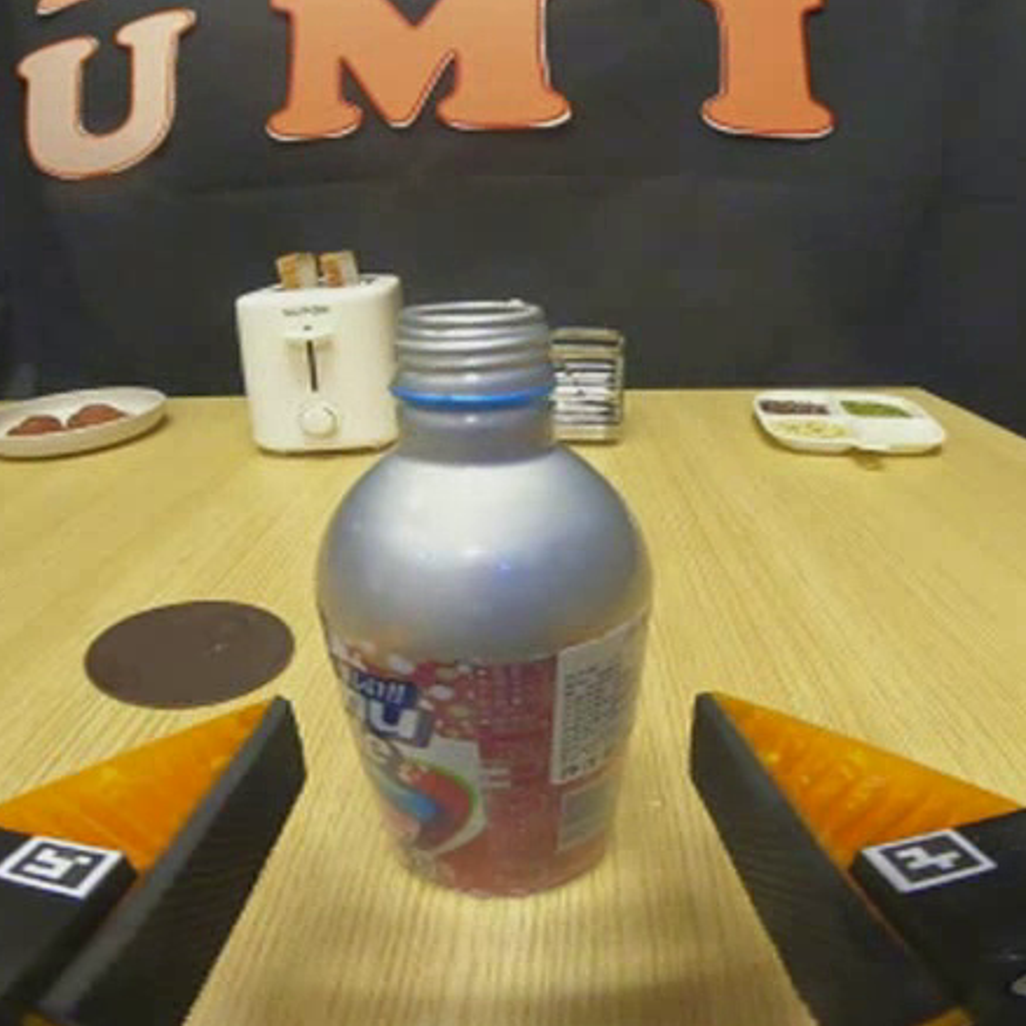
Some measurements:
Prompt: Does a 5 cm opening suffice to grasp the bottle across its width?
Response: No

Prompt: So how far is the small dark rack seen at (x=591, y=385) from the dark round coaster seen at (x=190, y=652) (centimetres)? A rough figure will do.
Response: Approximately 44 cm

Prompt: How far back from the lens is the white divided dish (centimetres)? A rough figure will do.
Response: Approximately 61 cm

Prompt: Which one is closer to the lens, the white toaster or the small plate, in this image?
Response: The white toaster

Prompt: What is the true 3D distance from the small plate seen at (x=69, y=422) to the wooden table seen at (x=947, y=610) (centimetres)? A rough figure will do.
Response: Approximately 82 cm

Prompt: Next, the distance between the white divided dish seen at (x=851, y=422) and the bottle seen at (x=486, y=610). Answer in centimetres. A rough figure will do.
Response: Approximately 58 cm

